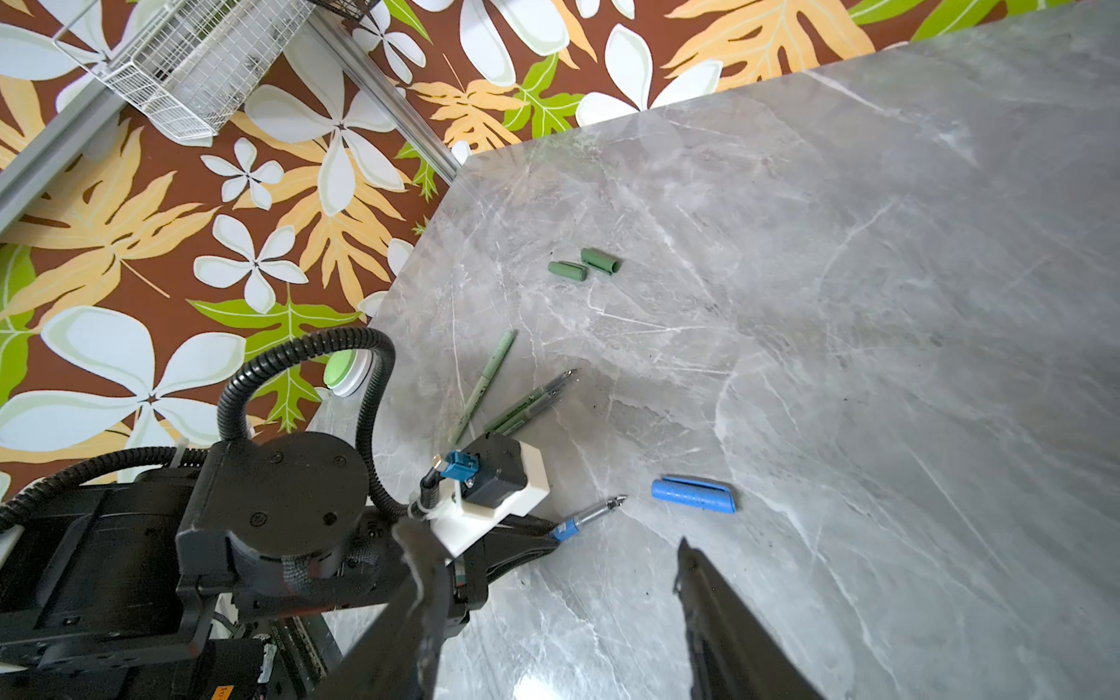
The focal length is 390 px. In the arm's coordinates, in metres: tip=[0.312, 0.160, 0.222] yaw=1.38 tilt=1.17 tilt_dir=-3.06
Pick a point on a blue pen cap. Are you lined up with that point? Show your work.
Blue pen cap: pixel (678, 489)
Spot straight below the gripper: (743, 619)
Offset right in the picture ≈ -0.022 m
Offset up in the picture ≈ 0.074 m
Picture right, in the arm's axes = (cos(yaw), sin(yaw)) = (cos(1.38), sin(1.38)) = (0.190, 0.982)
Picture up, in the arm's axes = (-sin(yaw), cos(yaw)) = (-0.982, 0.190)
Move = offset right × picture right + offset up × picture up = -0.022 × (0.190, 0.982) + 0.074 × (-0.982, 0.190) = (-0.077, -0.008) m
Goal = tip + move = (0.312, 0.160) + (-0.077, -0.008) = (0.235, 0.152) m
Length of the move = √((-0.077)² + (-0.008)²) = 0.077 m
Lined up (within 0.02 m)? 0.077 ≥ 0.02, so no
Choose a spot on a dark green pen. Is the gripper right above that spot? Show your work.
Dark green pen: pixel (557, 382)
Spot straight below the gripper: (743, 619)
Offset right in the picture ≈ -0.127 m
Offset up in the picture ≈ 0.193 m
Picture right, in the arm's axes = (cos(yaw), sin(yaw)) = (cos(1.38), sin(1.38)) = (0.190, 0.982)
Picture up, in the arm's axes = (-sin(yaw), cos(yaw)) = (-0.982, 0.190)
Move = offset right × picture right + offset up × picture up = -0.127 × (0.190, 0.982) + 0.193 × (-0.982, 0.190) = (-0.214, -0.088) m
Goal = tip + move = (0.312, 0.160) + (-0.214, -0.088) = (0.098, 0.072) m
Length of the move = √((-0.214)² + (-0.088)²) = 0.231 m
Lined up (within 0.02 m)? 0.231 ≥ 0.02, so no
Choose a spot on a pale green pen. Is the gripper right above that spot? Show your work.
Pale green pen: pixel (511, 333)
Spot straight below the gripper: (743, 619)
Offset right in the picture ≈ -0.190 m
Offset up in the picture ≈ 0.275 m
Picture right, in the arm's axes = (cos(yaw), sin(yaw)) = (cos(1.38), sin(1.38)) = (0.190, 0.982)
Picture up, in the arm's axes = (-sin(yaw), cos(yaw)) = (-0.982, 0.190)
Move = offset right × picture right + offset up × picture up = -0.190 × (0.190, 0.982) + 0.275 × (-0.982, 0.190) = (-0.306, -0.134) m
Goal = tip + move = (0.312, 0.160) + (-0.306, -0.134) = (0.006, 0.026) m
Length of the move = √((-0.306)² + (-0.134)²) = 0.334 m
Lined up (within 0.02 m)? 0.334 ≥ 0.02, so no
